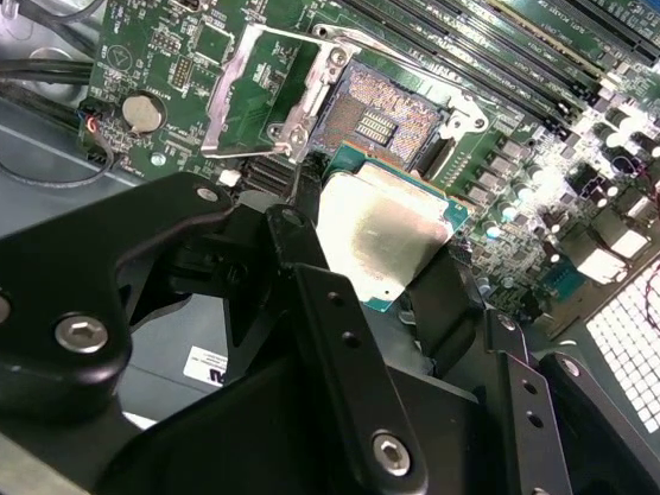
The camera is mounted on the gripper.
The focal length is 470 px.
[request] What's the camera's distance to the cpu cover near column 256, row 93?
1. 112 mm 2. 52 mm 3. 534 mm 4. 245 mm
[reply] 4
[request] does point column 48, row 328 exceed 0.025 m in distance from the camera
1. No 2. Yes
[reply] 2
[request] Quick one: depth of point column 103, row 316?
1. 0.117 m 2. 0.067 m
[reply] 2
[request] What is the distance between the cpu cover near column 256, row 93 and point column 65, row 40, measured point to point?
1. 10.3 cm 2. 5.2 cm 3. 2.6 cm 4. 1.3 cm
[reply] 1
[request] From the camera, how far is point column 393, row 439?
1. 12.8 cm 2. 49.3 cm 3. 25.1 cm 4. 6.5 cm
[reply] 4
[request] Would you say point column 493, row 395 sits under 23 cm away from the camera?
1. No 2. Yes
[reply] 2
